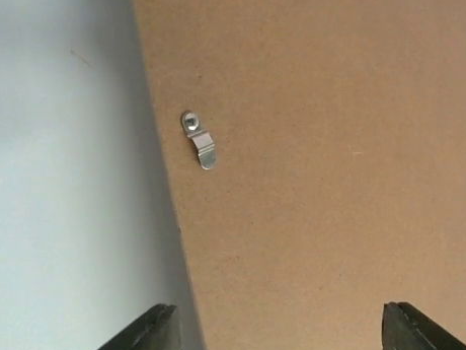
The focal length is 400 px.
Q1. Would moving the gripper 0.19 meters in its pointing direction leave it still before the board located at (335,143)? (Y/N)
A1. N

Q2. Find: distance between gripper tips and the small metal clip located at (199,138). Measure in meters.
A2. 0.068 meters

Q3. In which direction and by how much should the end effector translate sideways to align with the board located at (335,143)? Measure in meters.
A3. right by 0.026 meters

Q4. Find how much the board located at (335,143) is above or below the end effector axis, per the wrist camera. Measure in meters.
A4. up by 0.009 meters

